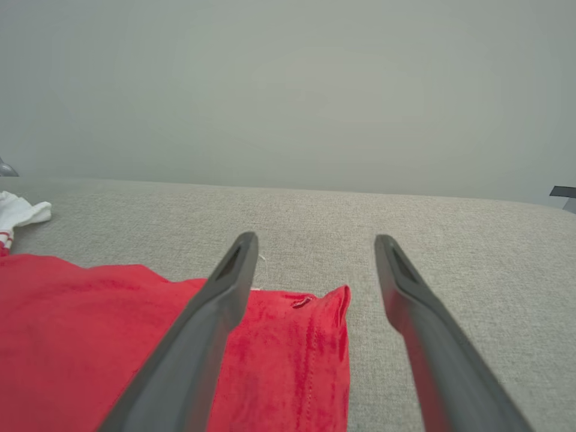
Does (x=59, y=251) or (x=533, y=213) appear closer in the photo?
(x=59, y=251)

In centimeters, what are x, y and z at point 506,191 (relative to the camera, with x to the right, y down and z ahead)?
(38.0, -4.2, 48.8)

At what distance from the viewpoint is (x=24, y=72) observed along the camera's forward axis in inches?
21.29

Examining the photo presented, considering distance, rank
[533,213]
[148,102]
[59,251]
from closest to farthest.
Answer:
[59,251]
[533,213]
[148,102]

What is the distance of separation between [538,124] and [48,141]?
2.961 feet

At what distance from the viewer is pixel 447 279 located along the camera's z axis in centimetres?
21.8

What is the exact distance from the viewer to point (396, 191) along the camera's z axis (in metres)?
0.527

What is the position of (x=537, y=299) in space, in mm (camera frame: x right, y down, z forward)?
(182, 61, 201)

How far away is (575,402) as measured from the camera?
0.470 feet

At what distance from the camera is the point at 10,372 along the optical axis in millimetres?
161

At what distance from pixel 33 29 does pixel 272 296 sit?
0.625m

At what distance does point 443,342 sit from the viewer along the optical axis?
6.4 cm

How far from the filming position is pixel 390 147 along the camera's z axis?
484 mm

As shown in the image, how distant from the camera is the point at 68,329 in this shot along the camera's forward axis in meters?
0.182

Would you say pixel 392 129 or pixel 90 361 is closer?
pixel 90 361

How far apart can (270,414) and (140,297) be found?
0.109 metres

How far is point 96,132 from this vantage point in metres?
0.588

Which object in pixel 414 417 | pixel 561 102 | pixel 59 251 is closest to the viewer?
pixel 414 417

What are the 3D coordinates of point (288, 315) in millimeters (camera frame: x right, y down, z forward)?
(1, 63, 188)

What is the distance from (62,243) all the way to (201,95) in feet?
1.088

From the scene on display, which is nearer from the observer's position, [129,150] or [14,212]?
[14,212]

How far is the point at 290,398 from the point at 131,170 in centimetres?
60.6

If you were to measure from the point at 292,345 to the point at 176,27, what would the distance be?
1.579 ft
